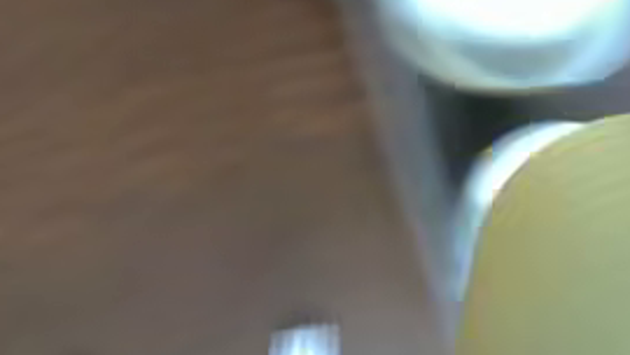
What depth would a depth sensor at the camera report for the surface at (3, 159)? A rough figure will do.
approximately 38 cm
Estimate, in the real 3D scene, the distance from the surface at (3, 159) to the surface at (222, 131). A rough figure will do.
approximately 10 cm
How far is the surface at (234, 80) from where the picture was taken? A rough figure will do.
approximately 39 cm
